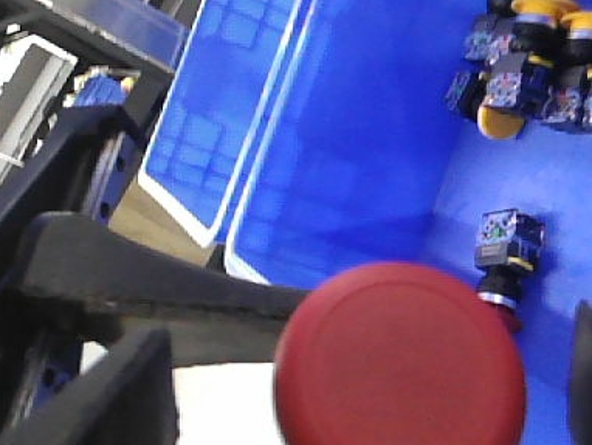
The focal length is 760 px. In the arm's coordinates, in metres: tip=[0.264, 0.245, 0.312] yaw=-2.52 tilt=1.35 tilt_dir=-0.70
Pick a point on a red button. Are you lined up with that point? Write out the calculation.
Red button: pixel (400, 385)
Spot straight below the gripper: (376, 376)
Error right in the picture ≈ 0.006 m
Error up in the picture ≈ -0.005 m
Picture right, in the arm's axes = (cos(yaw), sin(yaw)) = (cos(-2.52), sin(-2.52)) = (-0.813, -0.582)
Picture up, in the arm's axes = (-sin(yaw), cos(yaw)) = (0.582, -0.813)
Move = error right * picture right + error up * picture up = 0.006 * (-0.813, -0.582) + (-0.005) * (0.582, -0.813) = (-0.008, 0.001) m
Target = tip + move = (0.264, 0.245) + (-0.008, 0.001) = (0.256, 0.246) m
Length of the move = sqrt((-0.008)^2 + 0.001^2) = 0.008 m
Lined up (within 0.02 m)? 0.008 < 0.02, so yes
